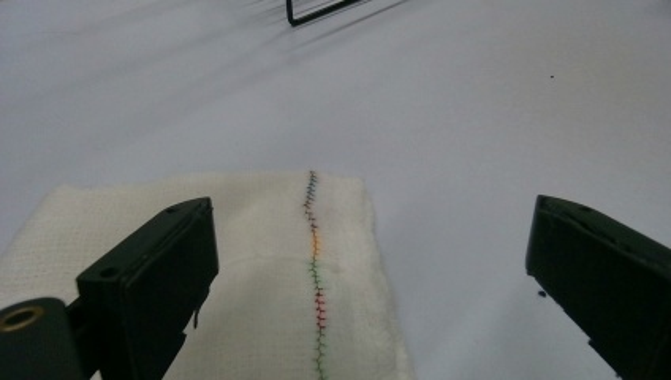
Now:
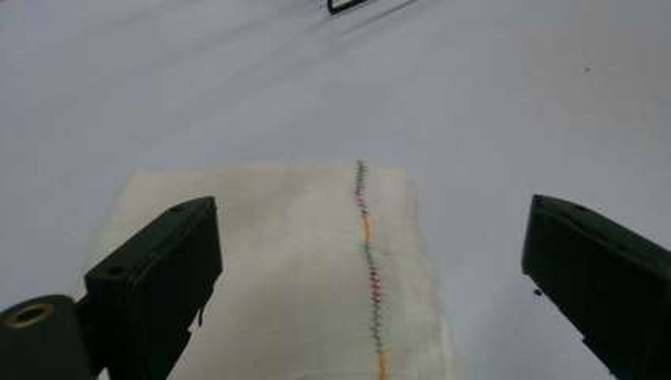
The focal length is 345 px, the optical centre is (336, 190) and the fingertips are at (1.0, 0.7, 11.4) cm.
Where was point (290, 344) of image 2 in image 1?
out of view
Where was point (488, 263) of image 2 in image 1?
[452, 278]
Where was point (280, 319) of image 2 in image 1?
[209, 351]
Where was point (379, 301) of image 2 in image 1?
[323, 327]
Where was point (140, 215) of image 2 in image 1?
[53, 236]
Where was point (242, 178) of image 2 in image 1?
[178, 191]
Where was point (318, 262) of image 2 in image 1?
[257, 283]
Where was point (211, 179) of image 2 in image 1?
[142, 194]
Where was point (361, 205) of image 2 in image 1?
[310, 218]
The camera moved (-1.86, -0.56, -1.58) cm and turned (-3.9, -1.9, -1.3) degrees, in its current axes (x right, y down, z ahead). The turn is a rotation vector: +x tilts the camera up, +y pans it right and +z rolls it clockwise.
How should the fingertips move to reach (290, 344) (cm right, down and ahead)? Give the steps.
Same point in image 1: out of view, so can't triangulate
Depth ≈ 12.5 cm
Right of the camera = (x − centre x) × depth / focal length = (290 − 336) × 12.5 / 345 = -1.7 cm
Down from the camera = (y − centre y) × depth / focal length = (344 − 190) × 12.5 / 345 = 5.6 cm
From the fingertips = (right, down, depth) − fingertips = (-1.7, 5.6, 12.5) − (1.0, 0.7, 11.4) = (-2.7, 4.9, 1.1) cm
Between the fingers? no
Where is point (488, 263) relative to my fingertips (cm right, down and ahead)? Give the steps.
Same point in image 1: (452, 278)
Lens distortion: small
Corrected for the turn = (452, 278) rotated by (3.9, 1.9, 1.3) degrees = (461, 257)
Shift in x = 461 − 488 = -27 px
Pixels from centre = 461 − 336 = 125 px
Depth = (focal length × move right − pixels from centre × move ahead) / shift = (345 × (-1.86) − 125 × (-1.58)) / (-27) = (-641.7 − (-197.5)) / (-27) = -444.2 / (-27) = 16.5 cm
Right of the camera = (x − centre x) × depth / focal length = (488 − 336) × 16.5 / 345 = 7.3 cm
Down from the camera = (y − centre y) × depth / focal length = (263 − 190) × 16.5 / 345 = 3.5 cm
From the fingertips = (right, down, depth) − fingertips = (7.3, 3.5, 16.5) − (1.0, 0.7, 11.4) = (6.3, 2.8, 5.1) cm
Between the fingers? no
